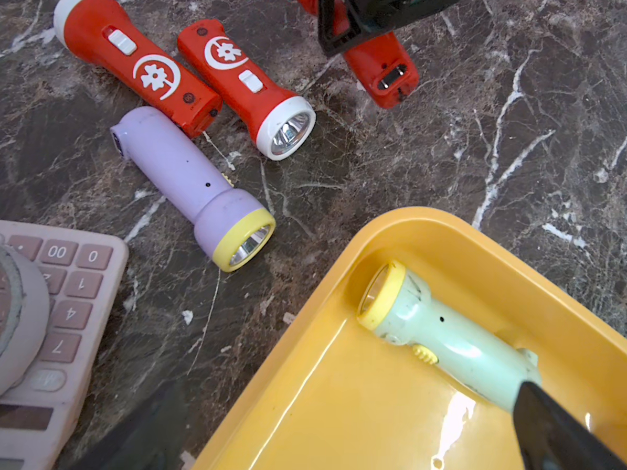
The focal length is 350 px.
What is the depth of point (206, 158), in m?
0.242
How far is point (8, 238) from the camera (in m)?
0.221
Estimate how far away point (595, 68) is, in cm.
35.3
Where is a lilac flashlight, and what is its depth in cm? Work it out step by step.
Position in the image: (235, 225)
Edges: (127, 113), (256, 253)
Size in pixels = √((256 − 127)² + (253 − 113)²) = 190 px
Actual size ≈ 12.1 cm
Distance = focal length × actual size ÷ size in pixels = 350 × 12.1 ÷ 190 = 22.3 cm
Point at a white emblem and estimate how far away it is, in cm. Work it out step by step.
Position in the image: (155, 78)
Edges: (139, 59), (177, 88)
Size in pixels = √((177 − 139)² + (88 − 59)²) = 48 px
Actual size ≈ 3.2 cm
Distance = focal length × actual size ÷ size in pixels = 350 × 3.2 ÷ 48 = 23.3 cm
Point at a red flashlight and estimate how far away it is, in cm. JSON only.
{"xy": [95, 31], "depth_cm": 24.3}
